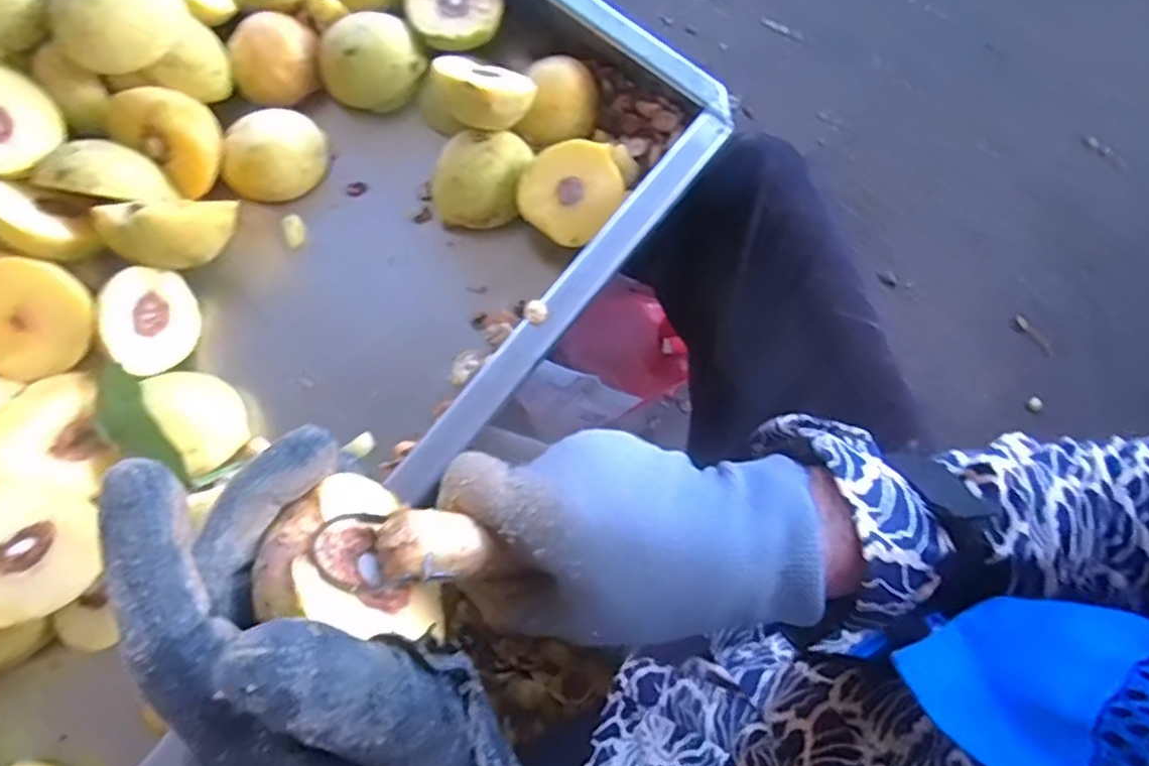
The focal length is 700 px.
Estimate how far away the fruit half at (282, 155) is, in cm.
45.9
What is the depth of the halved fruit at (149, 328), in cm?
41.6
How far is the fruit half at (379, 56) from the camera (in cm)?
48.0
